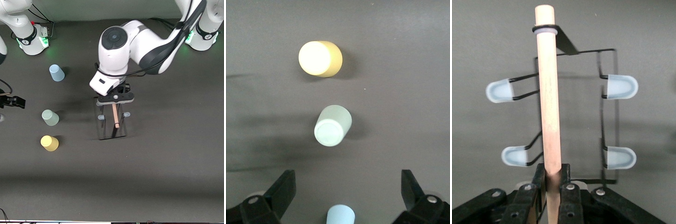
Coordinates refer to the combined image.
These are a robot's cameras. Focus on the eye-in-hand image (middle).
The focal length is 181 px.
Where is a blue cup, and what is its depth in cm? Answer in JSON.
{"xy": [341, 215], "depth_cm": 46.1}
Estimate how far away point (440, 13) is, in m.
0.362
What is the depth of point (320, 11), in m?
0.365
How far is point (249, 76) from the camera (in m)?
0.402
